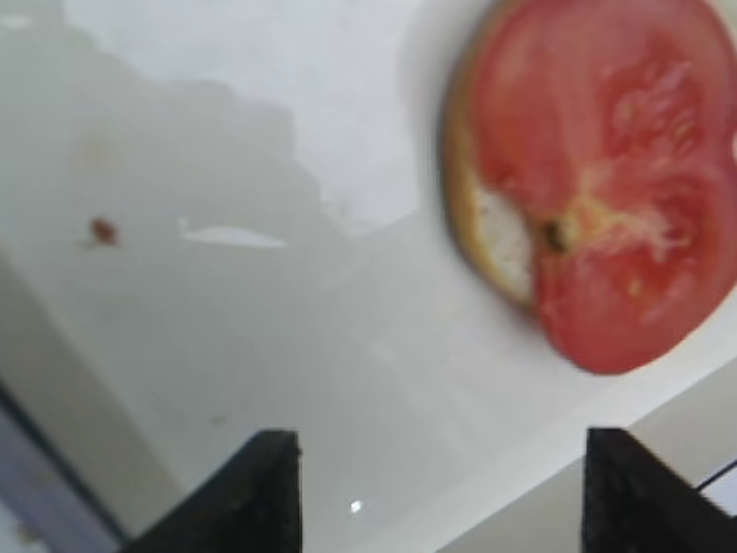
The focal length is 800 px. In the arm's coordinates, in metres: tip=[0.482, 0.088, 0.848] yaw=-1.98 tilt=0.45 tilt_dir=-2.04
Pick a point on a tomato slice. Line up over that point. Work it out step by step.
Tomato slice: at (608, 98)
Where the gripper would land: (306, 320)
Offset right in the picture ≈ 0.057 m
Offset up in the picture ≈ 0.048 m
Picture right, in the arm's axes = (cos(yaw), sin(yaw)) = (cos(-1.98), sin(-1.98)) = (-0.398, -0.917)
Picture up, in the arm's axes = (-sin(yaw), cos(yaw)) = (0.917, -0.398)
Move = offset right × picture right + offset up × picture up = 0.057 × (-0.398, -0.917) + 0.048 × (0.917, -0.398) = (0.021, -0.071) m
Target = tip + move = (0.482, 0.088) + (0.021, -0.071) = (0.503, 0.017) m
Distance to move = √(0.021² + (-0.071)²) = 0.074 m
Lined up before the move (within 0.02 m)? 0.074 ≥ 0.02, so no
